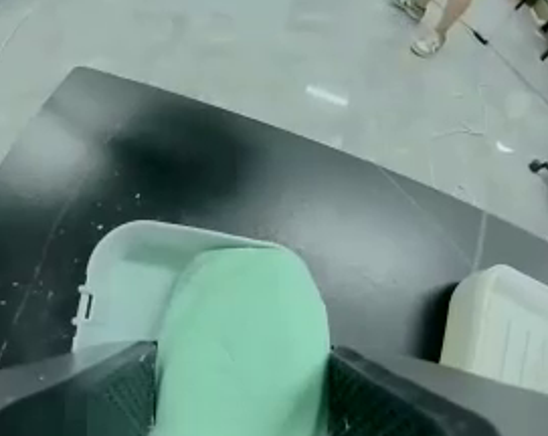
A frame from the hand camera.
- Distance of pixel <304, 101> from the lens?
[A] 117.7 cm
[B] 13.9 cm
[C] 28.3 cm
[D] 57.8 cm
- A
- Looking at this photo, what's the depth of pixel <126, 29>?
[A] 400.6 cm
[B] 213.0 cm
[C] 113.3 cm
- C
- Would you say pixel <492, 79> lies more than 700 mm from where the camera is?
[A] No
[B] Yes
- B
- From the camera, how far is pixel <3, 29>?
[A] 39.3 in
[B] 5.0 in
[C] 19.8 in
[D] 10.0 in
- A
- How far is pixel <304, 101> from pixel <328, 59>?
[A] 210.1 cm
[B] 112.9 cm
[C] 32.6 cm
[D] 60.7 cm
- C
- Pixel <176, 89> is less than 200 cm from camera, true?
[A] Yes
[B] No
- A
